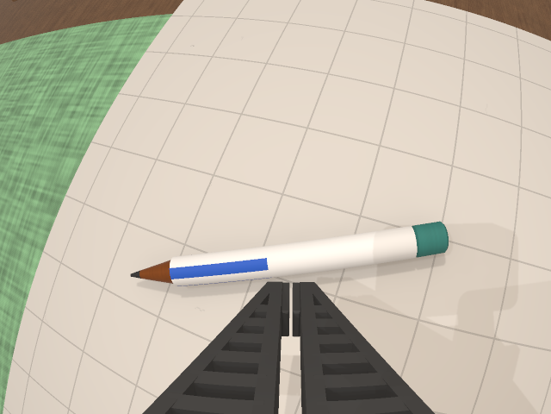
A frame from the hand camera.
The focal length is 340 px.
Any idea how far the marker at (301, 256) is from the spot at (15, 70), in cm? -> about 31.6 centimetres
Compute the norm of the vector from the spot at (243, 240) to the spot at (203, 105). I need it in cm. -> about 7.8 centimetres
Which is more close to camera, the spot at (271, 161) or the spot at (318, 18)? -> the spot at (271, 161)
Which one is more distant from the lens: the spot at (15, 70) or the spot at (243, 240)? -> the spot at (15, 70)
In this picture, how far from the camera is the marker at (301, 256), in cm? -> about 12.8 centimetres
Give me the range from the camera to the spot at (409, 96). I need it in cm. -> about 15.7 centimetres
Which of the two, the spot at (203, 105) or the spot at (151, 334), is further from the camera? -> the spot at (203, 105)
